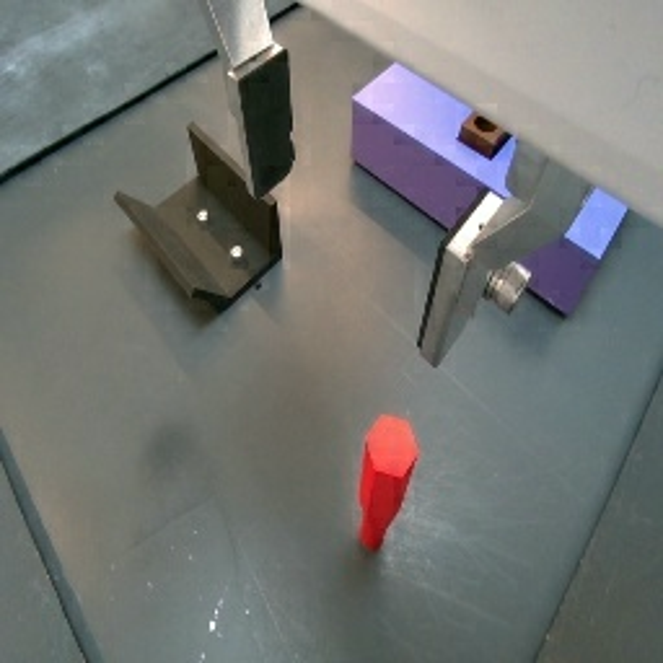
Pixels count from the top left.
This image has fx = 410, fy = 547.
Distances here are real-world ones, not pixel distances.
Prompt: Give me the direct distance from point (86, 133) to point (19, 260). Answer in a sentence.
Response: Point (86, 133) and point (19, 260) sit about 14.7 cm from each other.

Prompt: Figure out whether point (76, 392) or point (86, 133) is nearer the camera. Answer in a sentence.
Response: Weighing point (86, 133) against point (76, 392) for camera distance, the nearer is point (76, 392).

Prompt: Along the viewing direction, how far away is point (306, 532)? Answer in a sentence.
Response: Point (306, 532) is at a depth of 25.4 cm.

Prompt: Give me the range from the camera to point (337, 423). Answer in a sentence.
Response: Along the camera's viewing axis, point (337, 423) is 28.7 cm out.

